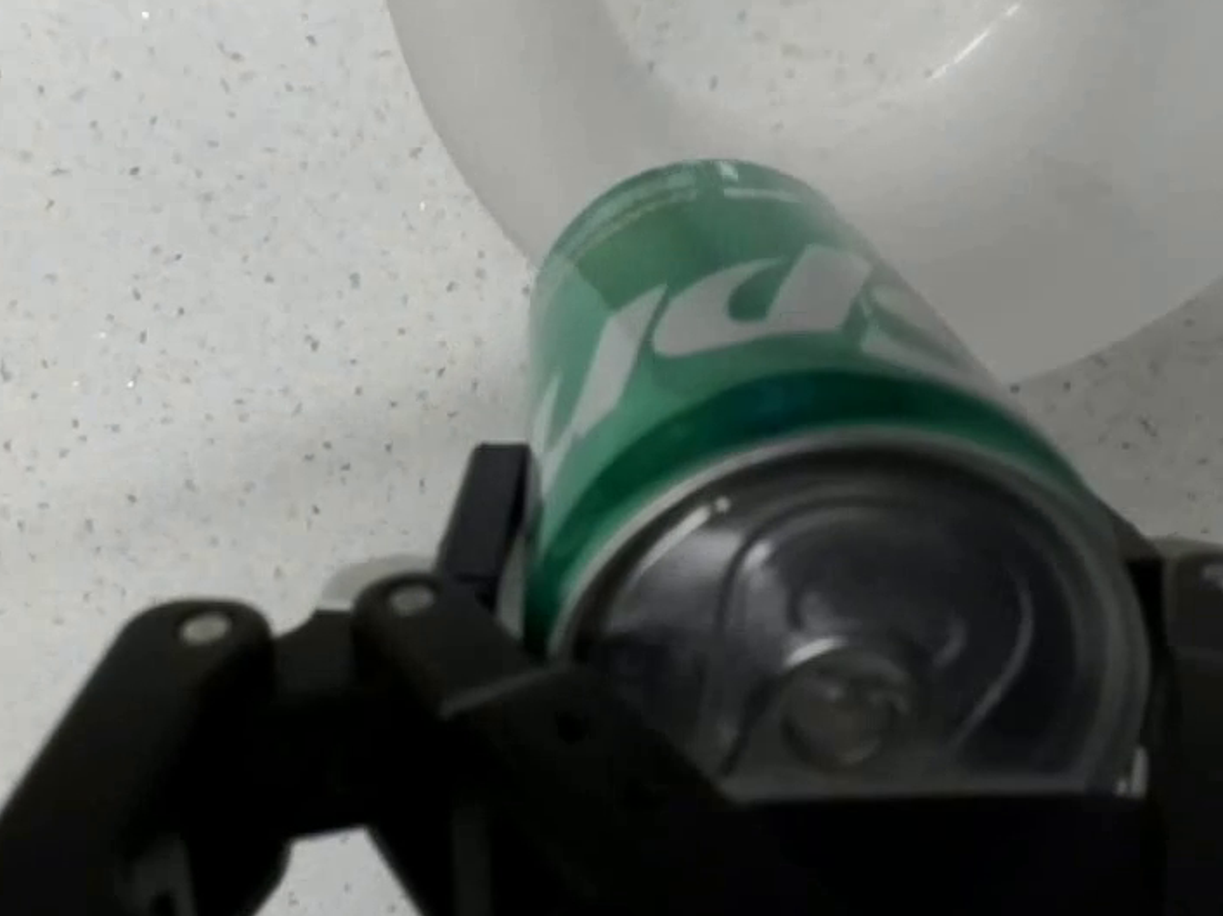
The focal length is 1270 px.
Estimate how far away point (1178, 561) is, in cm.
12.9
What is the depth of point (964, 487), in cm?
12.2
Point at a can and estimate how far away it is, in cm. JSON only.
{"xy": [828, 570], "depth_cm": 12.3}
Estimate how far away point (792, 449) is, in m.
0.12
